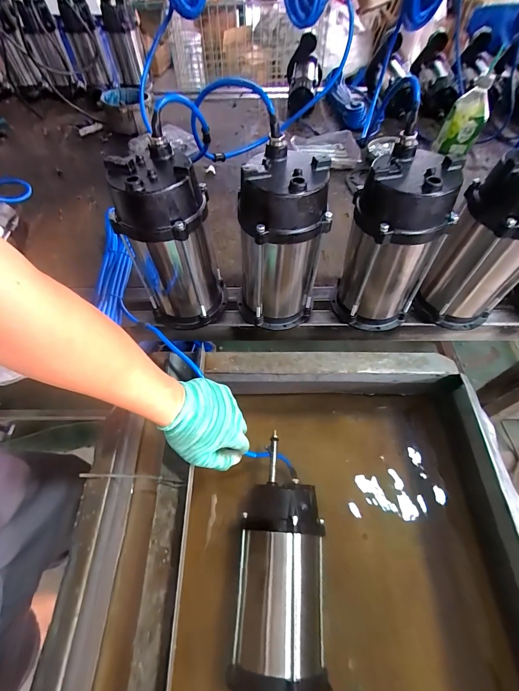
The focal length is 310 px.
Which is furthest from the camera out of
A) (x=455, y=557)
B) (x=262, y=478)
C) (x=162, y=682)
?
(x=262, y=478)

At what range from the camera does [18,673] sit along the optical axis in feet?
1.65

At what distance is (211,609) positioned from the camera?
50.1 cm

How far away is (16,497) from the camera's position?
45.4cm

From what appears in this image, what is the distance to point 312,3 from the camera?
45.8cm

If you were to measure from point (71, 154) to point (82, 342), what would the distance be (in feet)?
3.09

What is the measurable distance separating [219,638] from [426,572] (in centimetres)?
33.8

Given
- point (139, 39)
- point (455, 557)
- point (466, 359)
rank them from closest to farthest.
point (455, 557), point (139, 39), point (466, 359)

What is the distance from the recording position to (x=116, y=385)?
11.83 inches

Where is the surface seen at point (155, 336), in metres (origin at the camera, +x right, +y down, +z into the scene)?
(-0.200, -0.017, 0.592)

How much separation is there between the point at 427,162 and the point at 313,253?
0.580 feet

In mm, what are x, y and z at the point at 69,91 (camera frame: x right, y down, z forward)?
(-652, -872, 1056)

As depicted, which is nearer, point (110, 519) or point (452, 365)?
point (110, 519)

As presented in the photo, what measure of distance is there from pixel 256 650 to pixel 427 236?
597mm

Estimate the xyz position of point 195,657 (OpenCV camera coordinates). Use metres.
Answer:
(-0.098, 0.475, 0.468)

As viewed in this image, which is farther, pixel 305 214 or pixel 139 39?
pixel 139 39

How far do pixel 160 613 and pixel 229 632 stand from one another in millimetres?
204

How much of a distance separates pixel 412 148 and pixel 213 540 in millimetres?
666

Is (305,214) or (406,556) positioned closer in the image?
(305,214)

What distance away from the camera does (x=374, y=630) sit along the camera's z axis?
0.47 m

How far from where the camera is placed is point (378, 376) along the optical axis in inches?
20.88

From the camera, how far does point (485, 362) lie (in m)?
1.33

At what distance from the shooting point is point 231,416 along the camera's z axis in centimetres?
41.3
